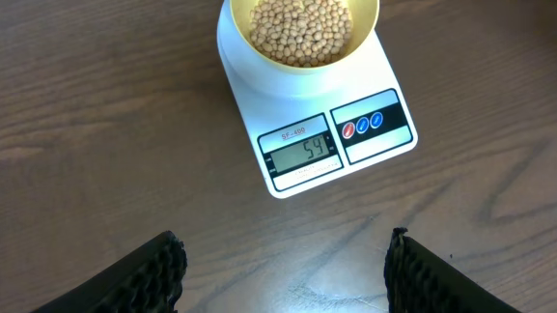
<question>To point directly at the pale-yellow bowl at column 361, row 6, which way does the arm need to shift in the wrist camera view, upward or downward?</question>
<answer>Up.</answer>
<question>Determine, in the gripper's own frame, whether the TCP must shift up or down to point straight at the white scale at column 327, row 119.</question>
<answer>Down.</answer>
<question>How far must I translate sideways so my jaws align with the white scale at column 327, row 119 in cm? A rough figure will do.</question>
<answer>Right by 4 centimetres.</answer>
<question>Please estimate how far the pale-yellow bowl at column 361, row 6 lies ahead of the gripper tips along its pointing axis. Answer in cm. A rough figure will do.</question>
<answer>22 centimetres.</answer>
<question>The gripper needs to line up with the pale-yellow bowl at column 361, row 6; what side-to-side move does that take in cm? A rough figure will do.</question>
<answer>Right by 6 centimetres.</answer>
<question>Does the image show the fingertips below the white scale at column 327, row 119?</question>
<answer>Yes.</answer>
